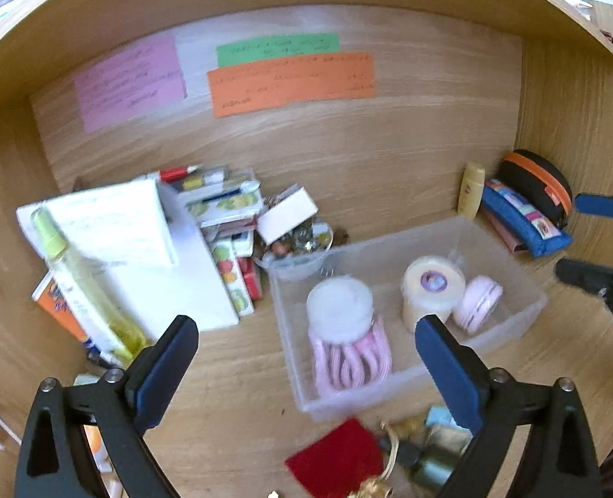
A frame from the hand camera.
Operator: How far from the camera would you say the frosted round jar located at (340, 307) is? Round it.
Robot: 25 centimetres
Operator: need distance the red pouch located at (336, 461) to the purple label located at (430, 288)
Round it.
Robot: 18 centimetres
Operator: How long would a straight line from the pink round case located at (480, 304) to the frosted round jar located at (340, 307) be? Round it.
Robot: 14 centimetres
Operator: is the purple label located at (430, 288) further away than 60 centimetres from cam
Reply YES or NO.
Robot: NO
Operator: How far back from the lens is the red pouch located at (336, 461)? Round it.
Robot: 18 centimetres
